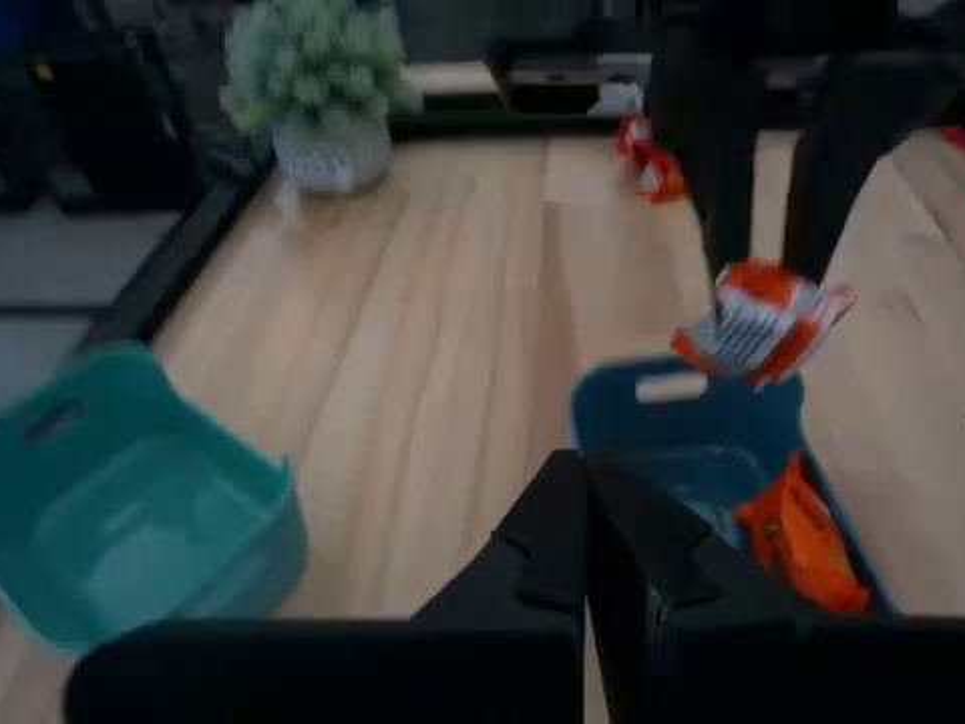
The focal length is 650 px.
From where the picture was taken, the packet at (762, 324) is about 0.175 m away.
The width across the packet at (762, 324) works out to 0.031 m.
